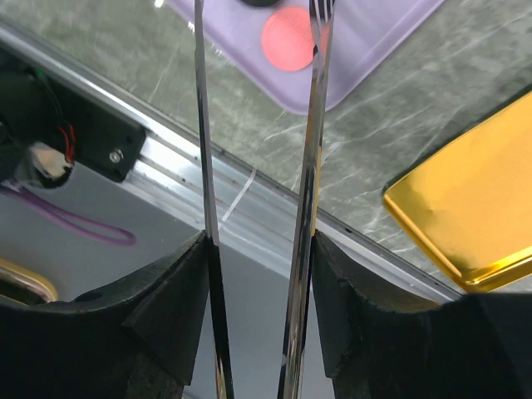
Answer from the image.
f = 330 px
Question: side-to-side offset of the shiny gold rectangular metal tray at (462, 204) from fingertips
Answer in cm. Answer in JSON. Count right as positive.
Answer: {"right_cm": 18.5}

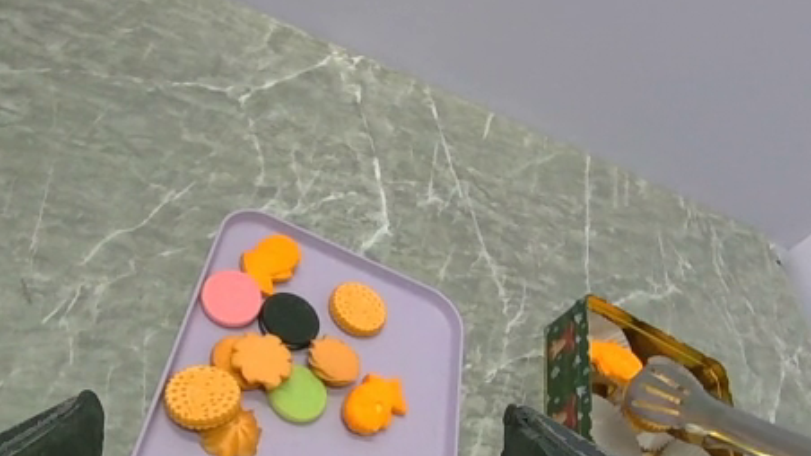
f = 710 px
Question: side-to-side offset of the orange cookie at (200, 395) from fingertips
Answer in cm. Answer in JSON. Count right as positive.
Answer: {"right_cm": -7.7}

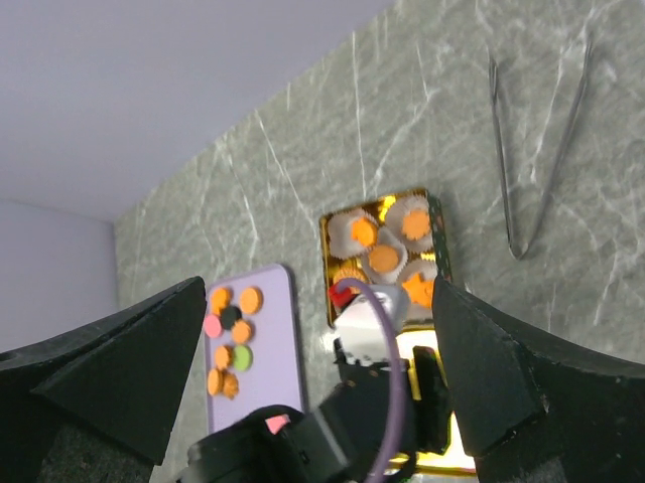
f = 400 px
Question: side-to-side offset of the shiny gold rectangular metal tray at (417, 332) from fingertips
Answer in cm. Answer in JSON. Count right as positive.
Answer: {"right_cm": 11.9}

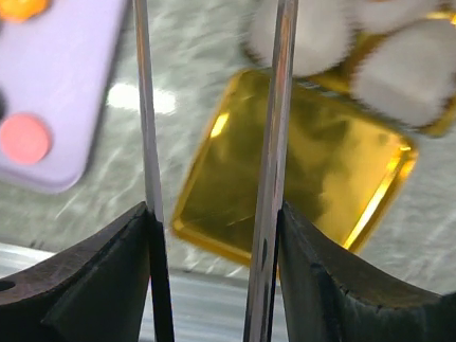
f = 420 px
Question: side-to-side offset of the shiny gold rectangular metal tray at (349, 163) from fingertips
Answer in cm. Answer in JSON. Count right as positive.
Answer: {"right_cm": 11.2}

